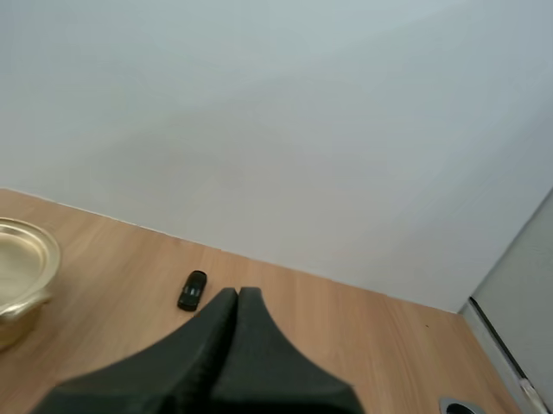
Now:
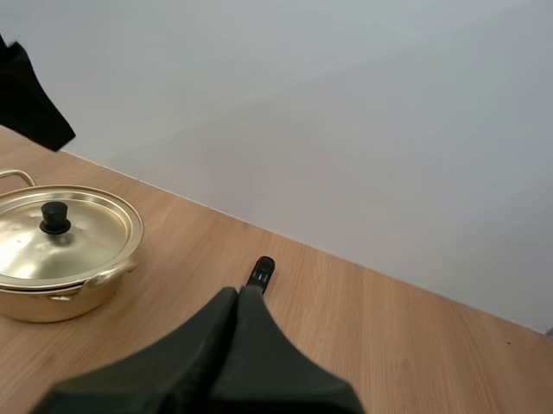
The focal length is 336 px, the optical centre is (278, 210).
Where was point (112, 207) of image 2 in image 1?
[24, 235]
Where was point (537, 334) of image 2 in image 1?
[450, 314]
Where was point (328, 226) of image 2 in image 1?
[258, 235]
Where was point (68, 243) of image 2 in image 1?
out of view
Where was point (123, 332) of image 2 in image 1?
[43, 368]
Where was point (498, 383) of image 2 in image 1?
[417, 363]
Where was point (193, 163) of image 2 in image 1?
[117, 182]
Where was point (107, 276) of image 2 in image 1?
[17, 311]
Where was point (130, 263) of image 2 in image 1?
[45, 294]
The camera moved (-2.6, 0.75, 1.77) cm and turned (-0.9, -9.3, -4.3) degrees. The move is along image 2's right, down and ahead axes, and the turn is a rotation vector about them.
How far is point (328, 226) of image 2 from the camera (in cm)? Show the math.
Same point in image 1: (258, 235)
Lens distortion: small
Without the rotation = (258, 235) rotated by (0.9, 9.3, 4.3) degrees = (311, 230)
Parallax in x = 311 − 328 = -17 px
Pixels from centre = 311 − 278 = 33 px
Depth = (focal length × move right − pixels from centre × move ahead) ÷ parallax = (336 × (-2.6) − 33 × 1.77) ÷ (-17) = (-873.6 − 58.41) ÷ (-17) = -932.01 ÷ (-17) = 54.8 cm
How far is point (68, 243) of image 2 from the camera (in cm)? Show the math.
Same point in image 1: out of view, so can't triangulate
Depth by eye ≈ 33.5 cm
